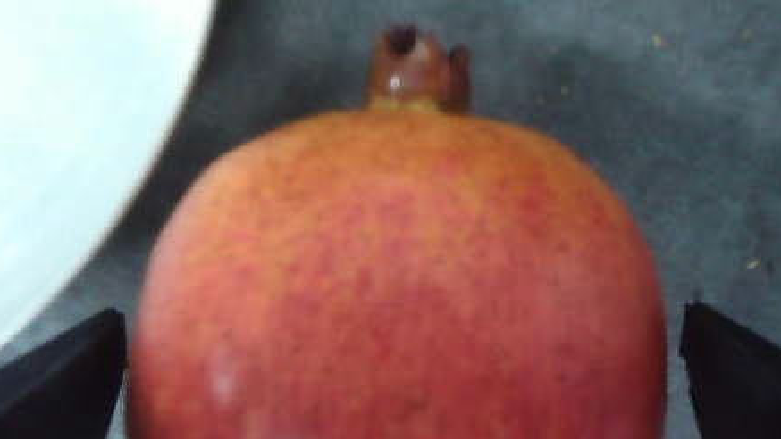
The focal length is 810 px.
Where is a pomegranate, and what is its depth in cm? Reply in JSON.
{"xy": [399, 348], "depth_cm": 8.6}
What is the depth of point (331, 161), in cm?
9.7
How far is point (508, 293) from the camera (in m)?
0.09
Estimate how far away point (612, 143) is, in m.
0.15
